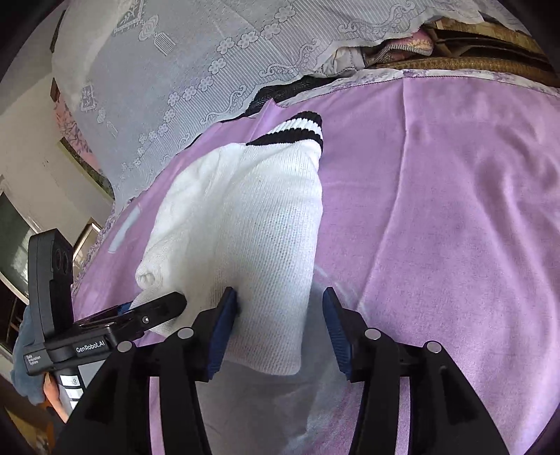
Tell which is farther away: the surface at (116, 180) or the surface at (337, 279). Reply in plain English. For the surface at (116, 180) versus the surface at (337, 279), the deeper object is the surface at (116, 180).
How far away does the surface at (250, 187) sit from the point where this was shot? (Unit: centimetres) Reply in plain English. The distance between the lens and the surface at (250, 187) is 15.6 centimetres.
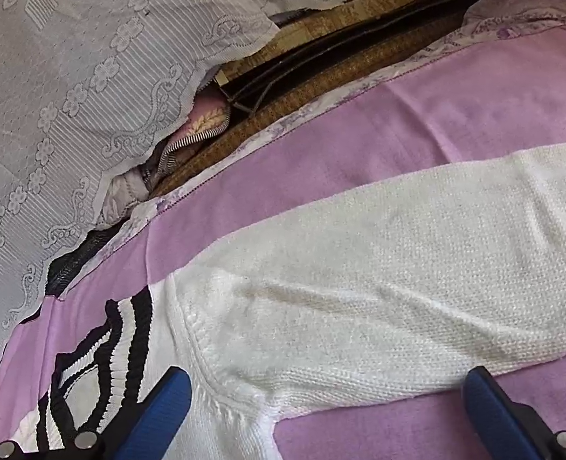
Tell which is farther away: the surface at (545, 88) or the surface at (311, 416). Reply in plain English. For the surface at (545, 88) versus the surface at (311, 416), the deeper object is the surface at (545, 88).
How far away does the surface at (415, 272) sit from the point where this was shot? (Unit: centimetres) Reply in plain English. The distance between the lens and the surface at (415, 272) is 14.0 centimetres.
